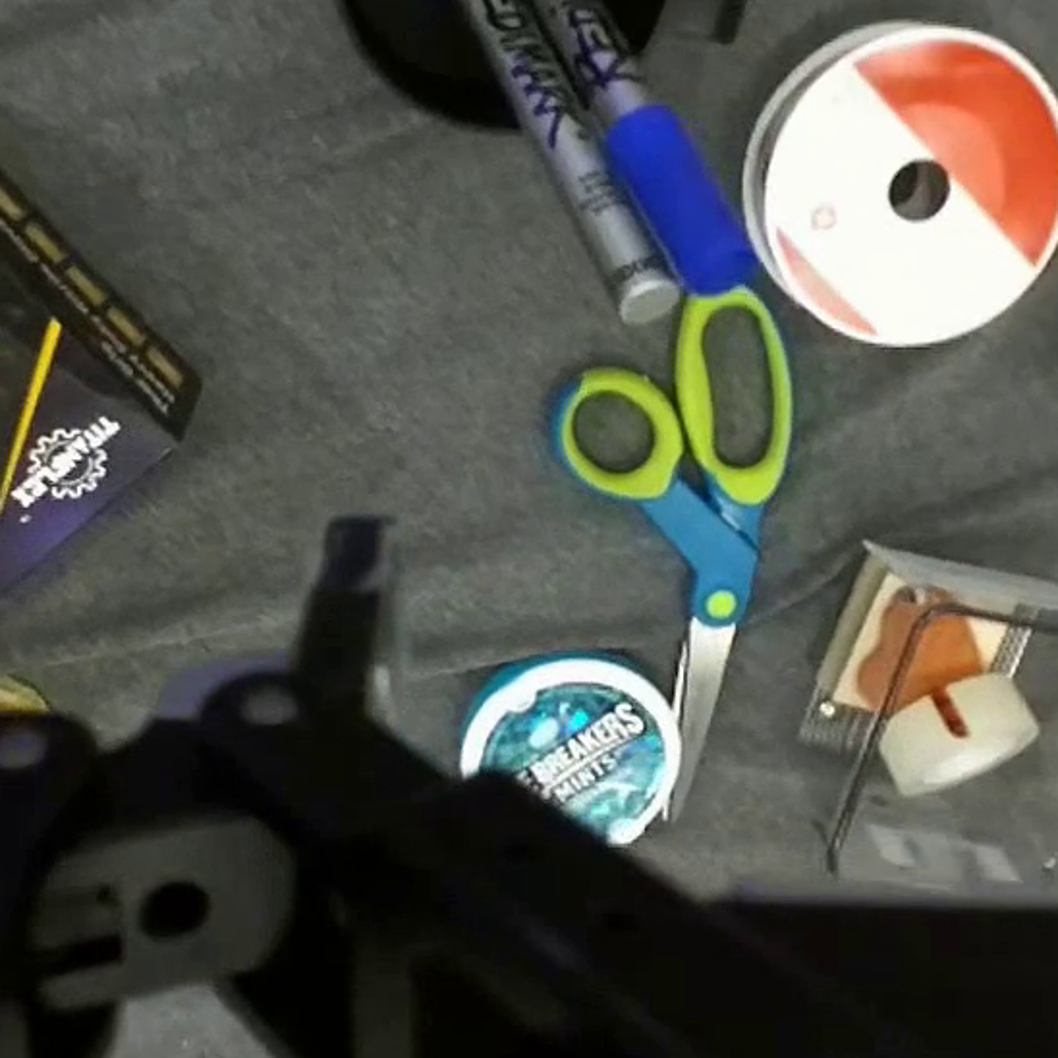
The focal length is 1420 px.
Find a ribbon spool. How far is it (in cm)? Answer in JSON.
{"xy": [964, 136], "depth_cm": 45.1}
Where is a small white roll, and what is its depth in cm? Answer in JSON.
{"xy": [981, 740], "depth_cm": 49.1}
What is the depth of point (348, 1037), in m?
0.102
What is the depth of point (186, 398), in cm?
43.8
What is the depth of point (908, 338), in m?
0.462
